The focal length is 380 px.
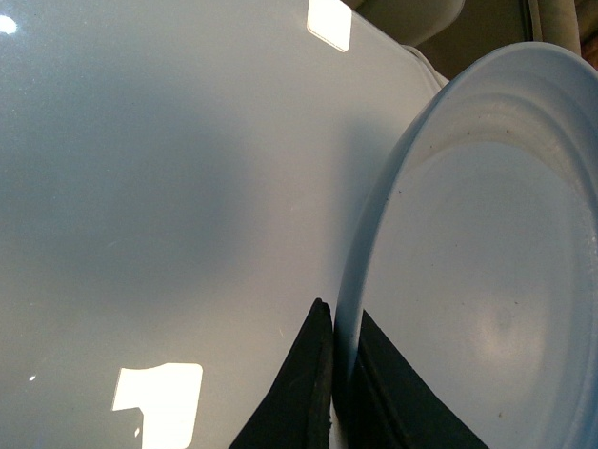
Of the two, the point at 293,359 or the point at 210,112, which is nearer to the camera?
the point at 293,359

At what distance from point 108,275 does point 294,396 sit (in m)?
0.275

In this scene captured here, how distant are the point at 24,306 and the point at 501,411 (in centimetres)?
29.6

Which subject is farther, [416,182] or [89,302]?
[89,302]

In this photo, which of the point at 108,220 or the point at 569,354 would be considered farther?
the point at 108,220

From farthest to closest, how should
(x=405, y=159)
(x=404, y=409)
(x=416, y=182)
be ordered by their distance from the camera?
(x=416, y=182), (x=405, y=159), (x=404, y=409)

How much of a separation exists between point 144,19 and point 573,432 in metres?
0.436

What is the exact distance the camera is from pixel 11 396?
0.819ft

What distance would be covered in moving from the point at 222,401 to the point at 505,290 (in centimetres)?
26.9

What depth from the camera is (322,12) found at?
19.89 inches

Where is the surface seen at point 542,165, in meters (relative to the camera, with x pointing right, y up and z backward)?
(0.107, 0.026, -0.166)

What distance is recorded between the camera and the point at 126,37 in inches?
13.46

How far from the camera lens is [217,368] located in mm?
335

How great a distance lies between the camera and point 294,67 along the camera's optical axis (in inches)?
18.02

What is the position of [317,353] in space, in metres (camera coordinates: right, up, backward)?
(0.004, -0.026, -0.076)

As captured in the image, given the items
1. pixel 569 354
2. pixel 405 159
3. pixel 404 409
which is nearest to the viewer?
pixel 404 409

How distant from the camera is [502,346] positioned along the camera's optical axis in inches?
5.87

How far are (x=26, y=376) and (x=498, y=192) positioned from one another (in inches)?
12.14

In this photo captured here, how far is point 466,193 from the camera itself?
14.0cm

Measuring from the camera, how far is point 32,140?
0.284 metres

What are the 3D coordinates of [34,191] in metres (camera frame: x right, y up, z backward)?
(-0.195, 0.024, -0.278)

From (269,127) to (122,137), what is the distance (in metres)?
0.155

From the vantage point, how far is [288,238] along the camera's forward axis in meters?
0.406
